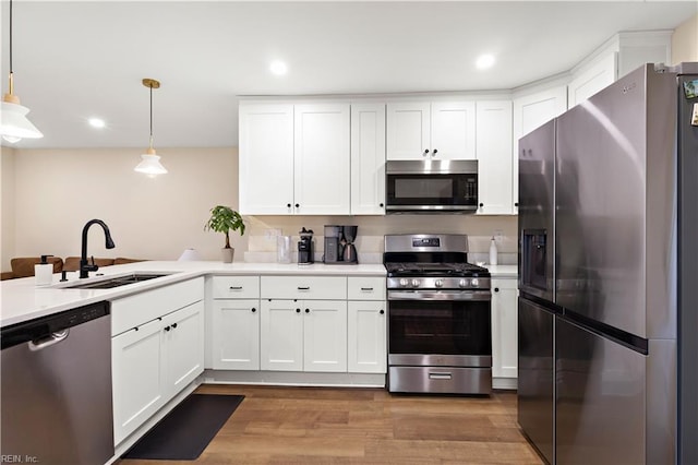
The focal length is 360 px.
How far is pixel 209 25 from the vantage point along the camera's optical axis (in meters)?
2.11

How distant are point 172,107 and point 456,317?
3.25 m

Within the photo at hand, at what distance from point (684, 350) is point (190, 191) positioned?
196 inches

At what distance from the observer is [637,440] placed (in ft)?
4.05

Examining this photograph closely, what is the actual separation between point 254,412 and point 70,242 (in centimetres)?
425

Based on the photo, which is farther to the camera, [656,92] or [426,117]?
[426,117]

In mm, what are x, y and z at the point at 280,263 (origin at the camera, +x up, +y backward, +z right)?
(-296, -3420, -649)

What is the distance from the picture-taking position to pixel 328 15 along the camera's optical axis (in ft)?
6.63

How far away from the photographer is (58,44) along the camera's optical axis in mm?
2344

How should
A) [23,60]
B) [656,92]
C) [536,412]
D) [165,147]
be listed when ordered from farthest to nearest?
1. [165,147]
2. [23,60]
3. [536,412]
4. [656,92]

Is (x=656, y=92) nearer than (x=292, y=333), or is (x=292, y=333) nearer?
(x=656, y=92)

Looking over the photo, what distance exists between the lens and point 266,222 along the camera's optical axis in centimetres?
370

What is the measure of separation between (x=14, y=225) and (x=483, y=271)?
6.18 meters

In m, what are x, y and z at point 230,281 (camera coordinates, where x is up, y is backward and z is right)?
(-0.39, -2.90, -0.95)

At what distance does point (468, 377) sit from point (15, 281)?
302cm

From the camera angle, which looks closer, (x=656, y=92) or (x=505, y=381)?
(x=656, y=92)

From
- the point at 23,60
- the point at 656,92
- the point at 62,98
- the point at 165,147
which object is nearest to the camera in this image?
the point at 656,92

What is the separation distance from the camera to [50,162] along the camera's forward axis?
4.96 m

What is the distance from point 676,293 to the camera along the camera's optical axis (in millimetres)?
1172

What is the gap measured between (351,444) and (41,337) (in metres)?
1.63

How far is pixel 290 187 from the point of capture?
10.6 ft

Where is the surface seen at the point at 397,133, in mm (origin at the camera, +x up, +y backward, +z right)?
(872, -3176, 429)

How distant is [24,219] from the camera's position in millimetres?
5016
